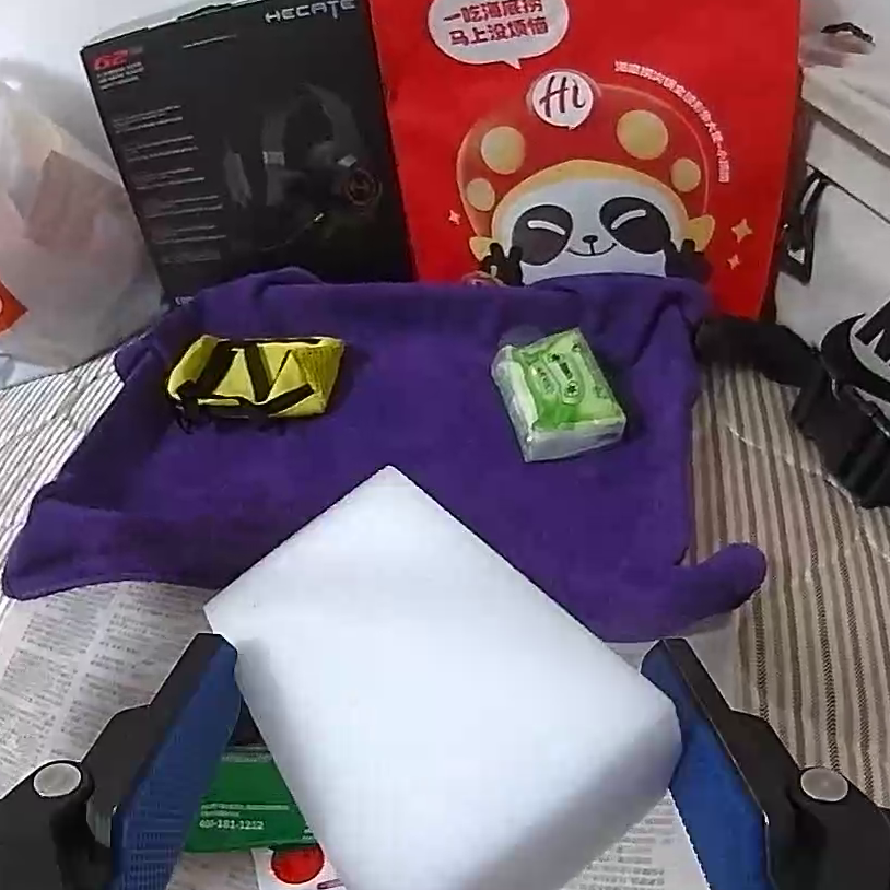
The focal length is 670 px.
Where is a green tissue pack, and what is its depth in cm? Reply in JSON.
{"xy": [560, 401], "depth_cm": 34.1}
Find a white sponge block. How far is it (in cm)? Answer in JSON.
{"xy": [429, 702], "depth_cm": 9.6}
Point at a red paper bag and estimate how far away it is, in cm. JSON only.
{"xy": [593, 101], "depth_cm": 31.5}
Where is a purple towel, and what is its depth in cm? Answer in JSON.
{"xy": [429, 429], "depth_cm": 37.4}
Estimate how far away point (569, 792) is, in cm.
8.3
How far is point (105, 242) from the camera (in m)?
0.446
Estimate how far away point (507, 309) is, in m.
0.401
